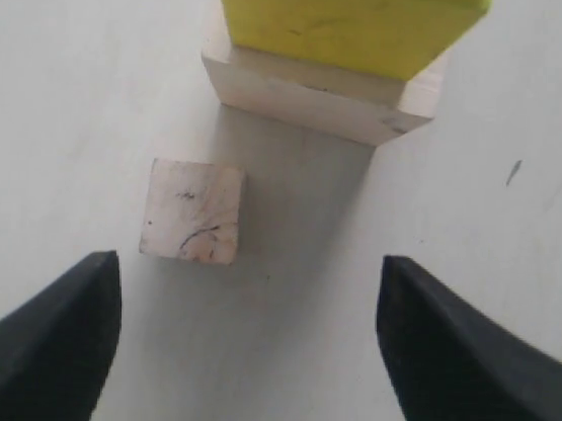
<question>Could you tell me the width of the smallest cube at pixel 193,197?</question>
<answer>roughly 1.5 in</answer>
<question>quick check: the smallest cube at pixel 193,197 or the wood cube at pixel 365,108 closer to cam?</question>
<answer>Going with the wood cube.</answer>
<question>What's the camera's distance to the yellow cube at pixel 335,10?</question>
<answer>Roughly 4.7 in from the viewpoint.</answer>
